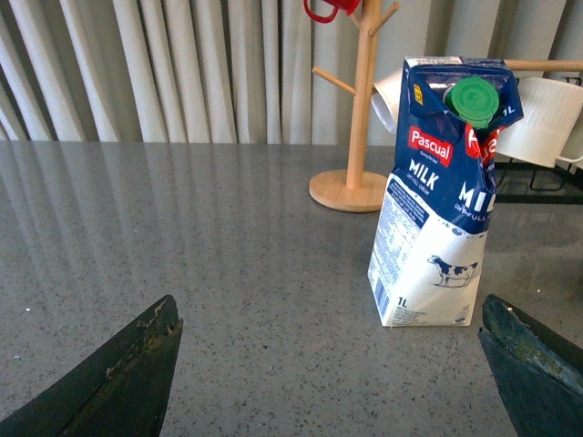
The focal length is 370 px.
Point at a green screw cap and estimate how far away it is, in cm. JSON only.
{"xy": [472, 97], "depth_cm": 22.3}
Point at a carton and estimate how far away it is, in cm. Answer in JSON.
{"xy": [440, 195], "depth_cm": 24.3}
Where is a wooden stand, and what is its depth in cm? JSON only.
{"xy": [352, 190], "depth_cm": 50.6}
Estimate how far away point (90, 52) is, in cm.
63.3
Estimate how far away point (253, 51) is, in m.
0.638
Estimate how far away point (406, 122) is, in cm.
26.7
